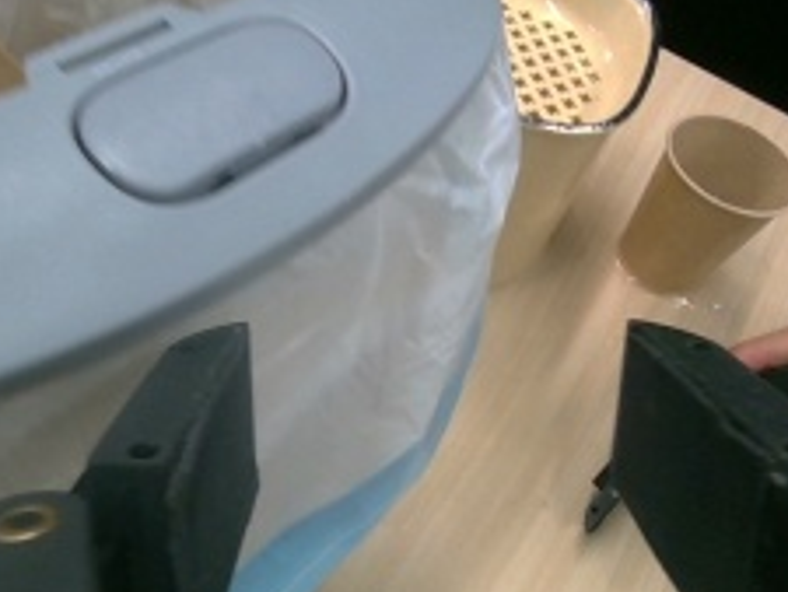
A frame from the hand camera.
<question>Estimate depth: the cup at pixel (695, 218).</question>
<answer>Its depth is about 39.3cm.</answer>
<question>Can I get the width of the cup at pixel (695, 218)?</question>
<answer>That'd be about 6.1cm.</answer>
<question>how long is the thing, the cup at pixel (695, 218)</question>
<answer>My estimate is 10.0cm.</answer>
